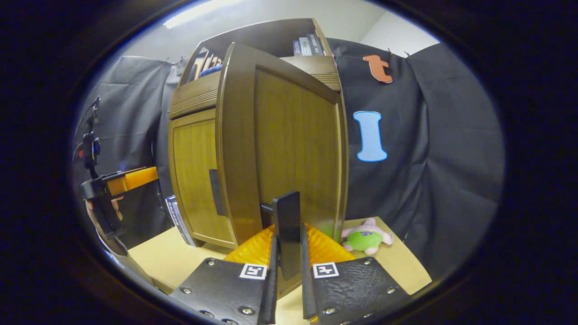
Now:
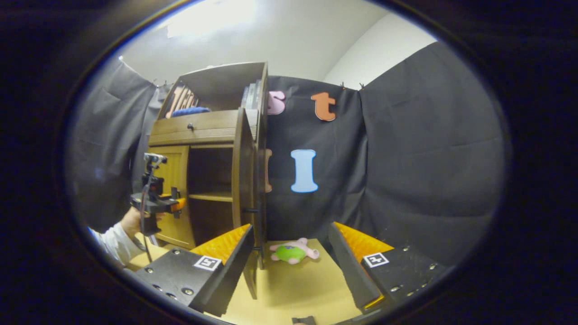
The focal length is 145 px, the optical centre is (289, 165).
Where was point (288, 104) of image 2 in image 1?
[340, 62]
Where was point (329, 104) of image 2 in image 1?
[384, 67]
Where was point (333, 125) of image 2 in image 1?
[392, 88]
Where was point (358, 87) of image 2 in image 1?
[405, 55]
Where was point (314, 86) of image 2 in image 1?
[362, 48]
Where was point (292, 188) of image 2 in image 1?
[359, 156]
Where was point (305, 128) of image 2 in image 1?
[364, 89]
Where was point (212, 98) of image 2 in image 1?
hidden
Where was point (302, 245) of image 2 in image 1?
[378, 229]
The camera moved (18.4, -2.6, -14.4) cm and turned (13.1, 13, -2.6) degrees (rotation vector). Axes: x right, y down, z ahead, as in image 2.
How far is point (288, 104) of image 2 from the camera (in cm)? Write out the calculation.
In image 1: (340, 62)
Lens distortion: too large to triangulate
Depth ≈ 98.8 cm
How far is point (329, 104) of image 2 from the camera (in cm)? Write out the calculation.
In image 1: (384, 67)
Lens distortion: too large to triangulate
Depth ≈ 104.2 cm
